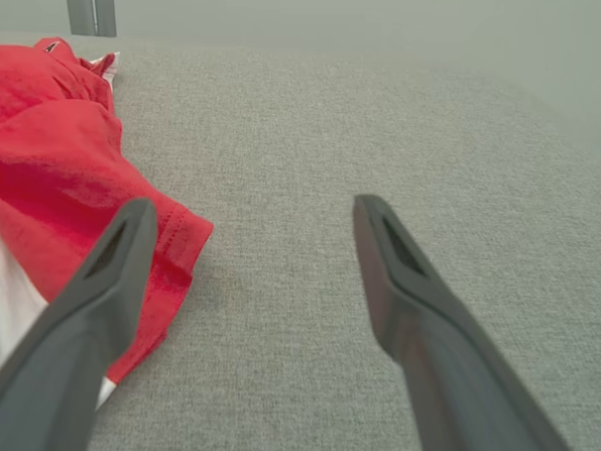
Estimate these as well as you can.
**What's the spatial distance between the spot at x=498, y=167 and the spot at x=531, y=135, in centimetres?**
8.1 cm

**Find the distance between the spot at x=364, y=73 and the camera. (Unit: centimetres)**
46.0 cm

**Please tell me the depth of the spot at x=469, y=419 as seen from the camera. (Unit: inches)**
2.7 in

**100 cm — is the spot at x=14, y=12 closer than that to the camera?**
yes

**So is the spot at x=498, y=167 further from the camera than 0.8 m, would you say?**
no

